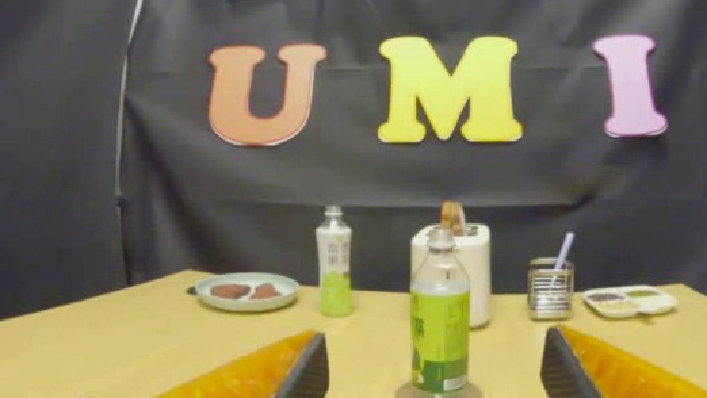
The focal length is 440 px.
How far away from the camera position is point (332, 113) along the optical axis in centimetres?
99.6

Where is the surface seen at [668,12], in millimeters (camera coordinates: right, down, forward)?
(719, -498, 731)

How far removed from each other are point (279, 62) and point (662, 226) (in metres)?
1.014

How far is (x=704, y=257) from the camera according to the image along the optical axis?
737 millimetres

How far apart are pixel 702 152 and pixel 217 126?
1178mm

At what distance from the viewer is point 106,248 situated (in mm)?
1086

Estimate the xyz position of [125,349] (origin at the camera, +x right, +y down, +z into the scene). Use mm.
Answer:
(-331, 244, 511)

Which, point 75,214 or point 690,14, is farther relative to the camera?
point 75,214

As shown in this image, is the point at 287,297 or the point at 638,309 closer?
the point at 638,309

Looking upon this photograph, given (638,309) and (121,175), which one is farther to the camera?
(121,175)

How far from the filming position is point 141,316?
26.26 inches

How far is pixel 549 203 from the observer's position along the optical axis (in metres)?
0.864

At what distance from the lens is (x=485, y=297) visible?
25.87 inches

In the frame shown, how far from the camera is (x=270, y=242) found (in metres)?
1.031

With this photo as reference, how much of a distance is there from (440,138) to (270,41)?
53.1cm

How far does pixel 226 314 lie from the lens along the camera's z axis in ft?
2.400

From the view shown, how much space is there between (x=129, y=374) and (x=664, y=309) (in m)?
0.790

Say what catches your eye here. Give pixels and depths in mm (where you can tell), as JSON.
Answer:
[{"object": "small jar", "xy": [551, 287], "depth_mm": 657}, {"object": "bottle", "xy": [442, 320], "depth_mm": 405}, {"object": "white container", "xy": [480, 275]}, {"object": "tray", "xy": [629, 299], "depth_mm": 633}, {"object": "plate", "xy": [248, 291]}]
